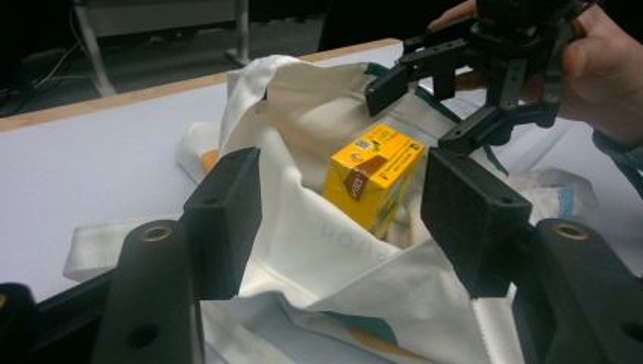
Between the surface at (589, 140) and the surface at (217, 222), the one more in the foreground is the surface at (217, 222).
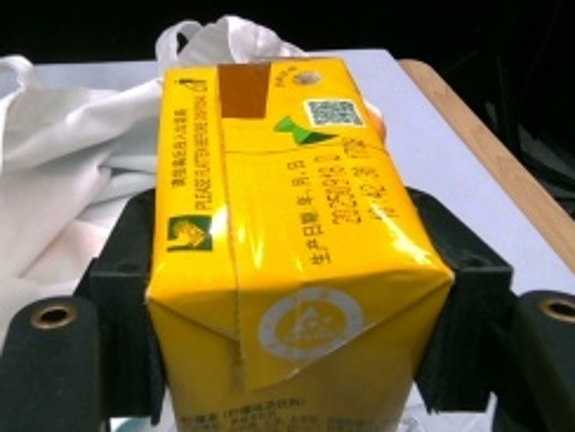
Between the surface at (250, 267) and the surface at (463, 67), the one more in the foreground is the surface at (250, 267).
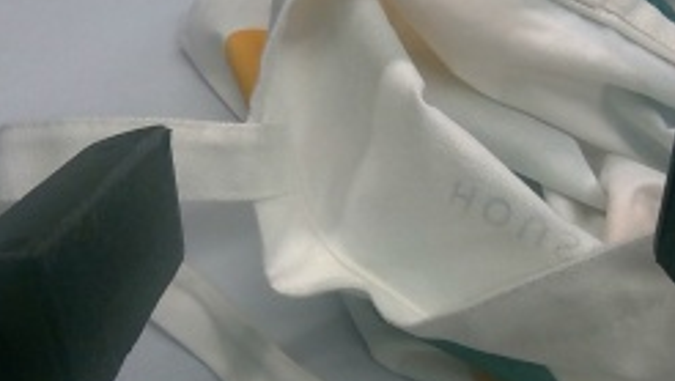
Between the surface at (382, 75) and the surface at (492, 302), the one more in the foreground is the surface at (492, 302).
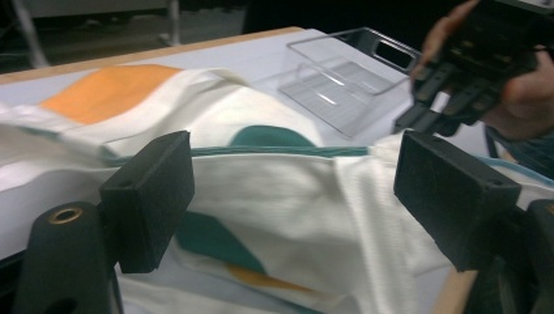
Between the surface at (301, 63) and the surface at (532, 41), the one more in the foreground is the surface at (532, 41).
